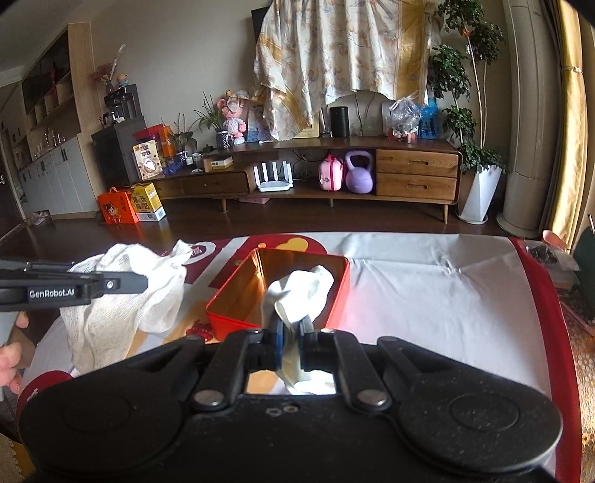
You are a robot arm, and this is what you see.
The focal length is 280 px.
<question>Find the distance between the red tin located at (231, 308) and the camera. Use a full sentence.</question>
<answer>Seen from the camera, the red tin located at (231, 308) lies at a depth of 0.44 meters.</answer>
<question>Is the surface at (71, 256) in excess of 0.9 meters from the lens?</question>
<answer>yes</answer>
<question>Give me the range from the camera to the surface at (397, 113). Use a full sentence.</question>
<answer>Relative to the camera, the surface at (397, 113) sits at a depth of 1.38 meters.</answer>
<question>With the surface at (516, 211) as zero, what's the depth of the surface at (175, 30)? Use a full sentence.</question>
<answer>The distance from the camera to the surface at (175, 30) exceeds that to the surface at (516, 211) by 0.24 meters.</answer>
<question>Let me know the depth of the surface at (267, 36). Use a full sentence.</question>
<answer>The surface at (267, 36) sits 1.36 meters from the camera.</answer>
<question>Work out whether the surface at (61, 243) or the surface at (211, 309) is the more distant one. Use a full sentence.</question>
<answer>Between the surface at (61, 243) and the surface at (211, 309), the greater distance from the camera belongs to the surface at (61, 243).</answer>
